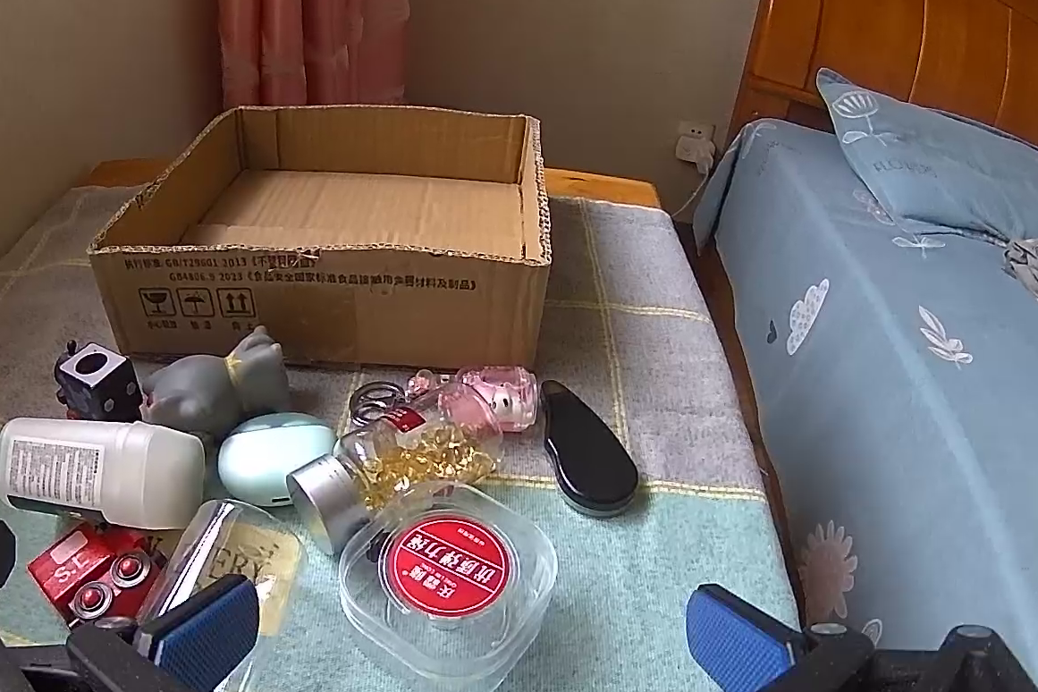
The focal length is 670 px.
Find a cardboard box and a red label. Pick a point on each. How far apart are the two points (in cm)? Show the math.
Cardboard box: pixel (400, 283), depth ~ 33.1 cm
Red label: pixel (444, 566), depth ~ 24.5 cm
Gap across the image ~ 12.8 cm
Depth gap = 33.1 - 24.5 = 8.6 cm
Straight-line distance = sqrt(gap across the image**2 + depth gap**2) = sqrt(12.8**2 + 8.6**2) = 15.4 cm
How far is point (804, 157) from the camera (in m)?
1.026
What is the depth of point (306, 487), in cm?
26.4
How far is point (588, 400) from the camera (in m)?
0.372
